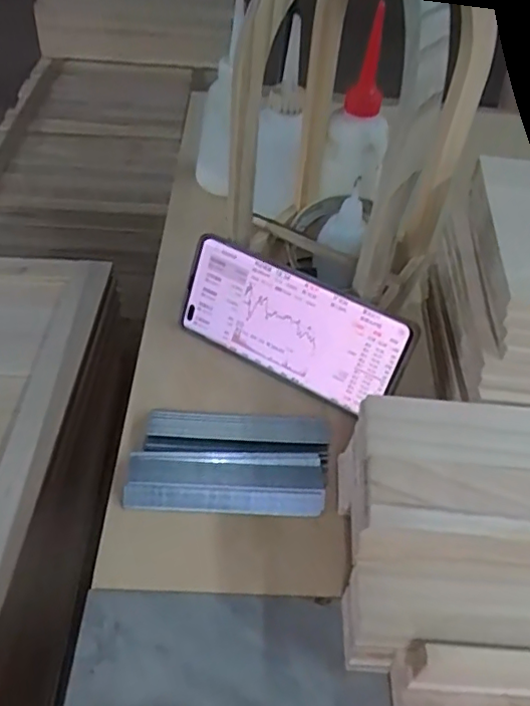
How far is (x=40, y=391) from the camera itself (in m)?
0.499

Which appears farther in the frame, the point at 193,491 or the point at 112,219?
the point at 112,219

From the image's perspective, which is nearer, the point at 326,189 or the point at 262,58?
the point at 262,58

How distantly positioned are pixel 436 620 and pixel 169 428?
186mm

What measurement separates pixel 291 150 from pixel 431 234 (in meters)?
0.155

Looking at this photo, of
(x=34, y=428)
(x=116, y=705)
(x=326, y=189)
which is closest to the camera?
(x=116, y=705)

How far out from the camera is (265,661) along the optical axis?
29.7 centimetres

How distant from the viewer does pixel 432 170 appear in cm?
41.7

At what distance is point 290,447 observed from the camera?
0.371 meters

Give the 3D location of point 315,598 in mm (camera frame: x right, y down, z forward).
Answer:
(27, 132, 321)

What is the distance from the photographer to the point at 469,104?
38.2 cm

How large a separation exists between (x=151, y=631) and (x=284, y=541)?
8.5 centimetres

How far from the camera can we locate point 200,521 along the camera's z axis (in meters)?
0.345

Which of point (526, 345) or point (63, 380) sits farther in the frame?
point (63, 380)

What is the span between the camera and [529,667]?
0.901 feet

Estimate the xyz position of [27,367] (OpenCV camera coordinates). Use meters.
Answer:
(-0.207, 0.012, 0.515)

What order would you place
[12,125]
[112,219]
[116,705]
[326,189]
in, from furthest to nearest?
[12,125], [112,219], [326,189], [116,705]

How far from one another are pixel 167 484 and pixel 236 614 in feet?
0.276

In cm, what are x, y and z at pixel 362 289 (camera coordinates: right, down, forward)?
(6.2, -4.0, 37.9)

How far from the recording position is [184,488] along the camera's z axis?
0.354 m

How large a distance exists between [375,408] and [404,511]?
0.183 ft

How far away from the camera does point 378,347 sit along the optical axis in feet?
1.249

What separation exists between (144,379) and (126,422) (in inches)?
1.54
